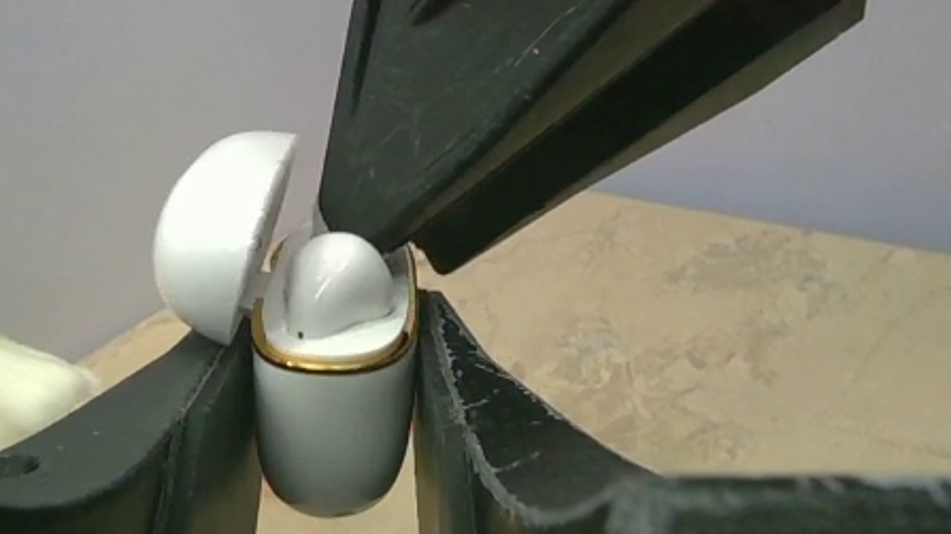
Q: how much to nudge the hand left or right for the lid at 215,226
Give it in centimetres.
A: left: 1.5 cm
